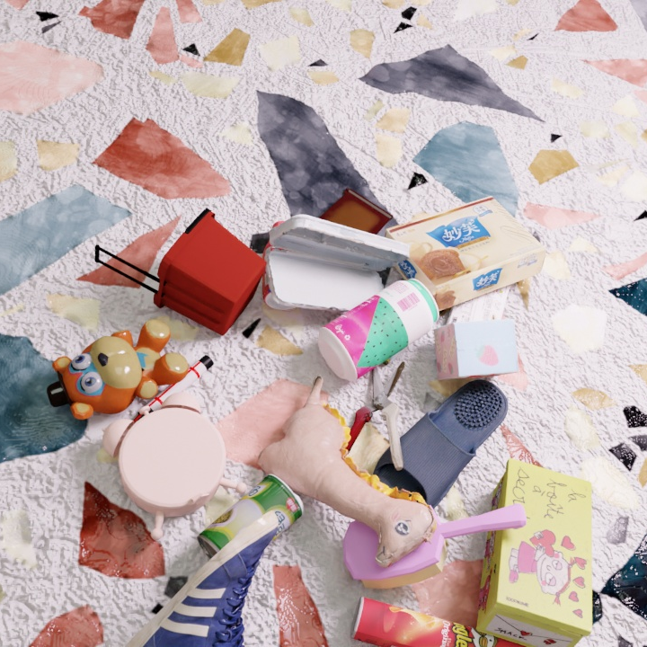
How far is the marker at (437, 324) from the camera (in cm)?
124.1
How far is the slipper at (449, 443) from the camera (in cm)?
112.3
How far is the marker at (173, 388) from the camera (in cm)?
111.7
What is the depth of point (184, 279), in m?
1.090
